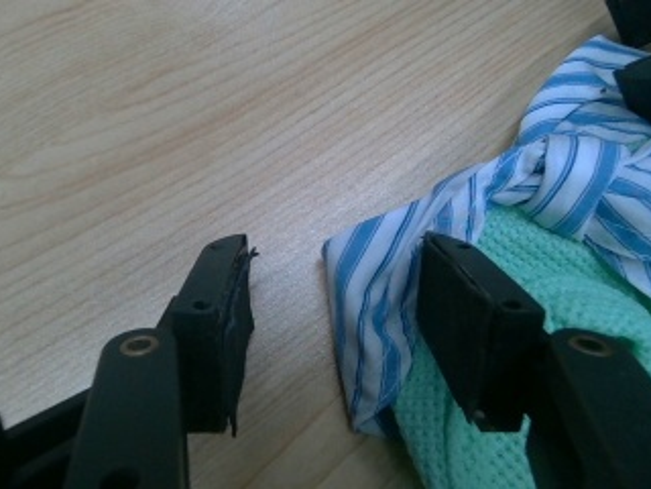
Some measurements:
Question: How much distance separates the camera from the point at x=570, y=308 in mm?
Answer: Looks like 94 mm.

Question: Give the range difference of the point at x=401, y=267 relative to the point at x=165, y=347. [mm]
Answer: Estimated 29 mm.

Question: What distance separates the point at x=196, y=455 from the camera in mm?
Answer: About 99 mm from the camera.

